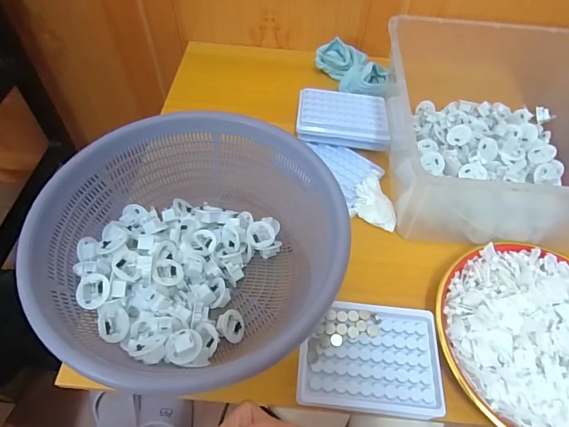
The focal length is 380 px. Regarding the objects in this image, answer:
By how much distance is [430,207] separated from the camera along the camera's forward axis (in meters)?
0.478

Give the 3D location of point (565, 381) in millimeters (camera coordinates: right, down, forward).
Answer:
(273, 163, 371)

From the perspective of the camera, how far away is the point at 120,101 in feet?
2.764

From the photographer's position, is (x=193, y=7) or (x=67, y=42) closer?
(x=193, y=7)

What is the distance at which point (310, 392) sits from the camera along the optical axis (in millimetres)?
348

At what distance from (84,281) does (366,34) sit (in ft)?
1.939

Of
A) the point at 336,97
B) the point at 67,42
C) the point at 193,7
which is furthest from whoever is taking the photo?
the point at 67,42

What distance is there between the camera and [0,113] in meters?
0.998

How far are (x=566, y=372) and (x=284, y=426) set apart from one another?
300 mm

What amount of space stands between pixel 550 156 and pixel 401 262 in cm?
26.2

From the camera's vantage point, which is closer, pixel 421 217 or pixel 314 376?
pixel 314 376

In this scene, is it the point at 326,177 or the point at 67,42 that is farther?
the point at 67,42

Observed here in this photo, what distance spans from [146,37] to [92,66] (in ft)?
0.515

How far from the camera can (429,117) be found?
0.566 metres

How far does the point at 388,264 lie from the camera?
1.509 ft

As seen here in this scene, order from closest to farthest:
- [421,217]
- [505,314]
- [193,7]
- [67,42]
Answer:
1. [505,314]
2. [421,217]
3. [193,7]
4. [67,42]

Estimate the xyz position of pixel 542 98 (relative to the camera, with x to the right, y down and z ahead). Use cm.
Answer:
(40.4, -18.0, 60.0)

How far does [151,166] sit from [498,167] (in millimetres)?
445

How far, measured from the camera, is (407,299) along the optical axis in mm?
440

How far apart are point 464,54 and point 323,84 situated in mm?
249

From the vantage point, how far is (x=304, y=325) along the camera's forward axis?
1.022ft

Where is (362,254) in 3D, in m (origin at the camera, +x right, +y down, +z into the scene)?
(0.094, 0.050, 0.465)

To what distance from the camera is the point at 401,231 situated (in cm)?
48.5
